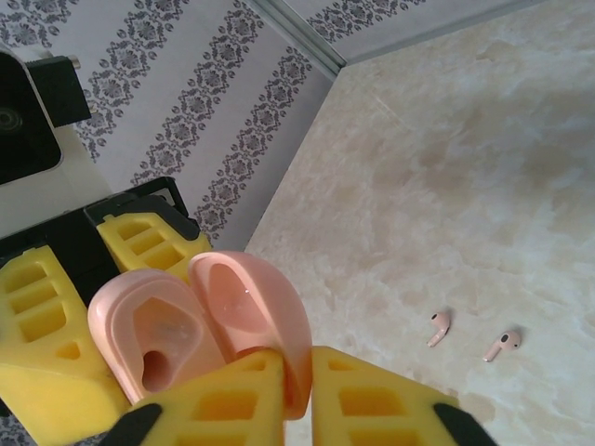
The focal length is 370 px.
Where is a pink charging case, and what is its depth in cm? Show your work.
Pixel: (164, 332)
Opposite edges: (88, 317), (310, 340)
Span in the image = sqrt((310 - 88)^2 + (340 - 317)^2) = 223 px
Actual span: about 5.0 cm
Distance from the camera = focal length * actual span / span in the image = 370 * 5.0 / 223 = 8.3 cm
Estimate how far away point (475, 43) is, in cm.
46.7
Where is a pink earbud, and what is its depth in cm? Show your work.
Pixel: (509, 341)
Opposite edges: (487, 352), (519, 335)
Span in the image = sqrt((519 - 487)^2 + (352 - 335)^2) = 36 px
Actual span: about 2.8 cm
Distance from the camera = focal length * actual span / span in the image = 370 * 2.8 / 36 = 28.8 cm
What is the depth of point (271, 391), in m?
0.068
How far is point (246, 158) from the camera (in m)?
0.768
